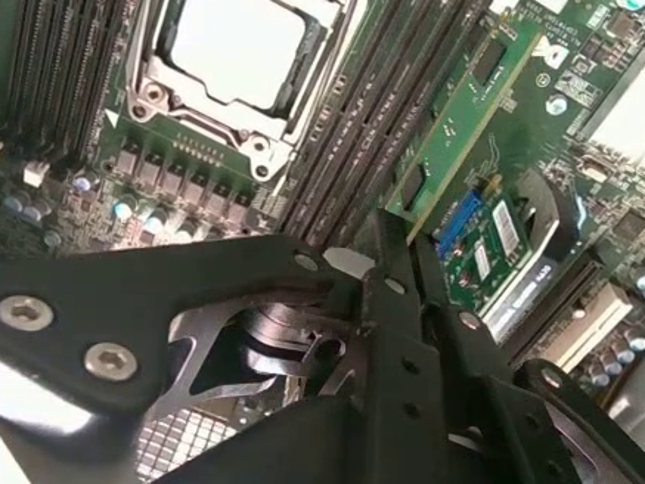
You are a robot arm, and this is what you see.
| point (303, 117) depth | 24 centimeters |
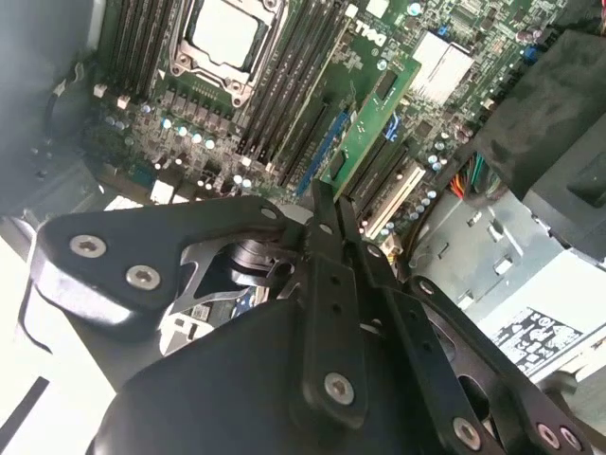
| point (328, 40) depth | 29 centimeters |
